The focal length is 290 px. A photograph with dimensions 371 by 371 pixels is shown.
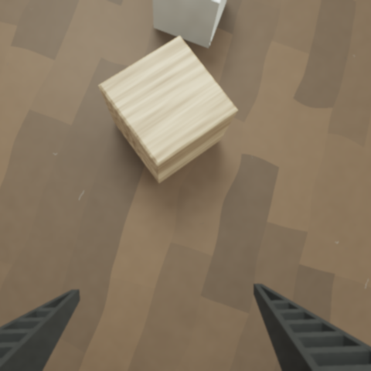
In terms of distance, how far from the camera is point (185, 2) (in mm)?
188

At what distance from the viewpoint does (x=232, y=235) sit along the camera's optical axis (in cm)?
20.1

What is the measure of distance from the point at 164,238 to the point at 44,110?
0.125 m

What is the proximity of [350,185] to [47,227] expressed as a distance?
218mm

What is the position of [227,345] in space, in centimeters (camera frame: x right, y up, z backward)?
(2.8, -10.5, -18.8)

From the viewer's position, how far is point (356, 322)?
19.7cm

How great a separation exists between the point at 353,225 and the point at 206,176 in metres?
0.113

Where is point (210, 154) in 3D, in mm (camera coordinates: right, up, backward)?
(18, 23, -209)

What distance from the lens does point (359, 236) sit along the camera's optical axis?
20.7cm

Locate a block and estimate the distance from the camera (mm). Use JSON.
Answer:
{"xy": [168, 107], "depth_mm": 155}

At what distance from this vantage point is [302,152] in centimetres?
21.5

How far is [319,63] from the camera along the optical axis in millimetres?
229

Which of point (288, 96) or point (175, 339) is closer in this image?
point (175, 339)

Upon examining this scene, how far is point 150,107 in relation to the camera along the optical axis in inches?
6.06

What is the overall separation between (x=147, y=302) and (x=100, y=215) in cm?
6.6

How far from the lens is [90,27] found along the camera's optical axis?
21.8cm
